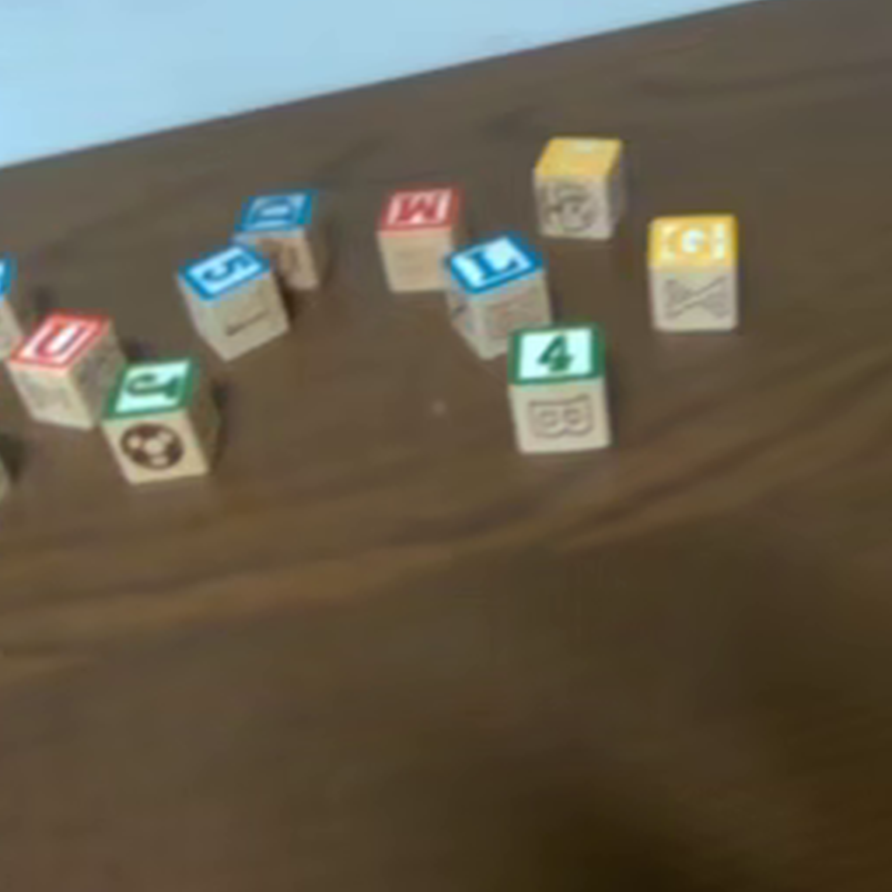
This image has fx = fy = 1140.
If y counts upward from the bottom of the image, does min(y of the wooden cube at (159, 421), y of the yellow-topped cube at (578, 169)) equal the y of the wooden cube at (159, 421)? yes
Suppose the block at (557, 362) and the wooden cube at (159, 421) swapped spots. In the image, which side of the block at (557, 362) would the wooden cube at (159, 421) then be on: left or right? right
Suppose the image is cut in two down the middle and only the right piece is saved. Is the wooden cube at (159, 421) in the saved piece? no
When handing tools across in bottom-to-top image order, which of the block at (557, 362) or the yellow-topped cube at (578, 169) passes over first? the block
